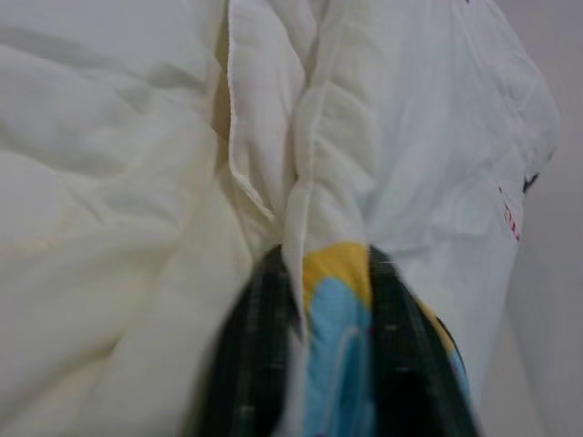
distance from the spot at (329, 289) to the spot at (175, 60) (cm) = 9.4
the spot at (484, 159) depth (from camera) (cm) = 20.2
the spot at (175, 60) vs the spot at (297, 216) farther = spot at (175, 60)
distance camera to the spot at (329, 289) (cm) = 8.0
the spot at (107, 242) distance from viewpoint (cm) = 9.4
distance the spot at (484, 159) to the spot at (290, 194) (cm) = 14.5
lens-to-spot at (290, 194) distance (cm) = 10.6
